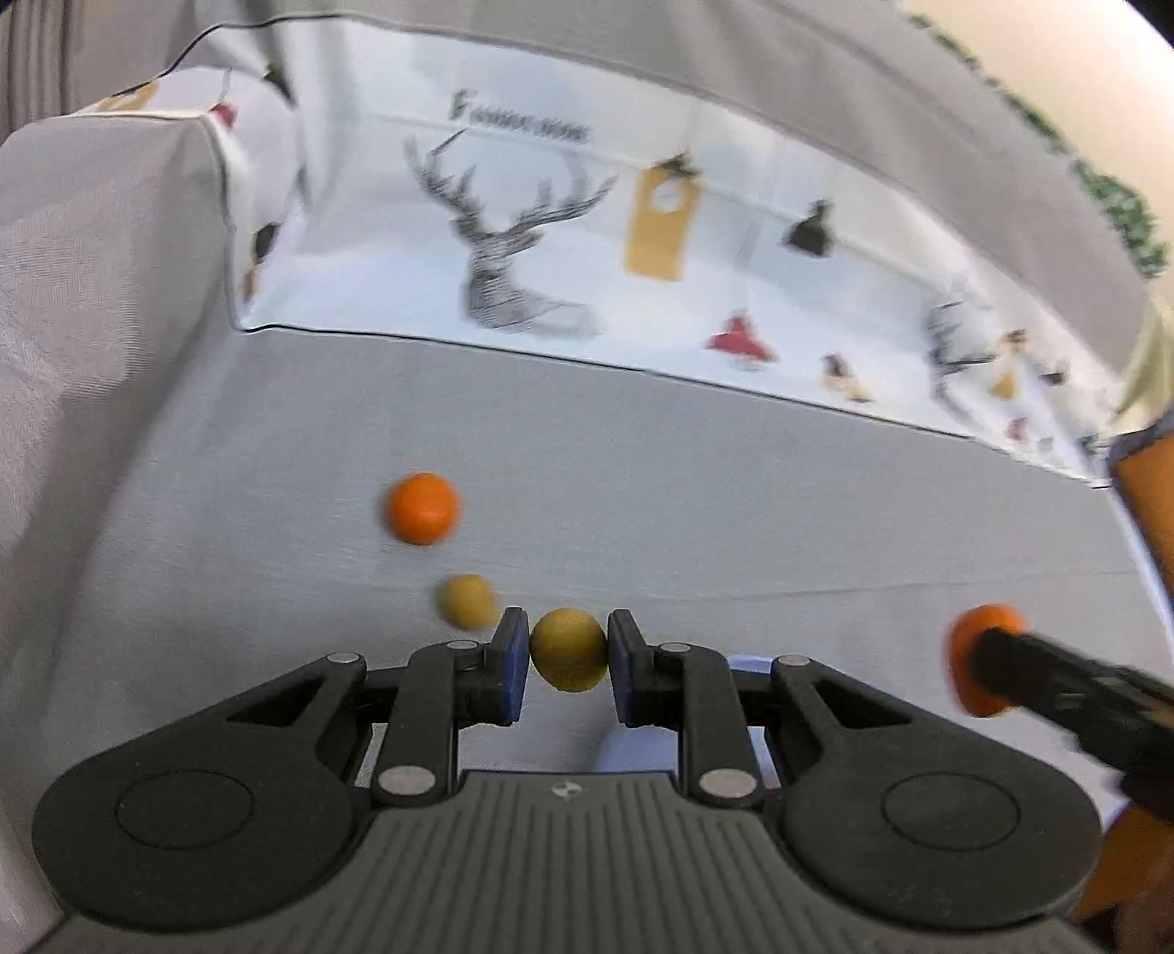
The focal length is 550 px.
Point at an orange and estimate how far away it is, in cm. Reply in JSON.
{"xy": [422, 514], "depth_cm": 28.5}
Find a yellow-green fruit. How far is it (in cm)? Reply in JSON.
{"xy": [467, 597], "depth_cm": 26.8}
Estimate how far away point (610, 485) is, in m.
0.37
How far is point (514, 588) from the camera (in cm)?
30.4
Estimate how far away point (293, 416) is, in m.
0.32
